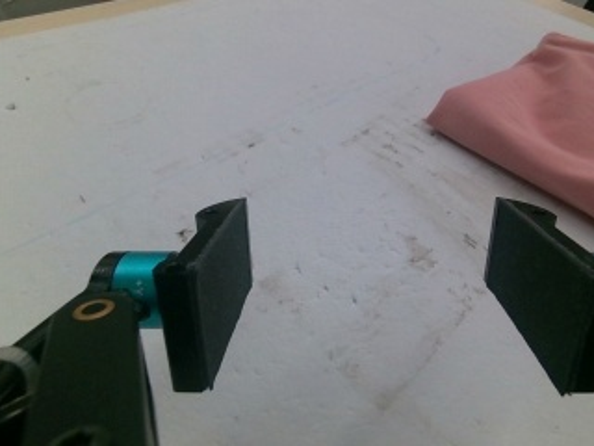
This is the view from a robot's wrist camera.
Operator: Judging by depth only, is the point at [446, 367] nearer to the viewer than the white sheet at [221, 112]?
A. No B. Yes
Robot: B
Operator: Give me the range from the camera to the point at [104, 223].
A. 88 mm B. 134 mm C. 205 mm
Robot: C
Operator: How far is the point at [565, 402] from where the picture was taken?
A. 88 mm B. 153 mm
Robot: B
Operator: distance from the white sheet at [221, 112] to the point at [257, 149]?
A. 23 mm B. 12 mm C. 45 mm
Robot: C
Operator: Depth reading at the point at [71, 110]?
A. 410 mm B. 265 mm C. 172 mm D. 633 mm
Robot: B
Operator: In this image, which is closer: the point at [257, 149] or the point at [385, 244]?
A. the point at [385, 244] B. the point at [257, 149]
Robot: A
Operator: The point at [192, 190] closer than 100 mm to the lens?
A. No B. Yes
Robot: A
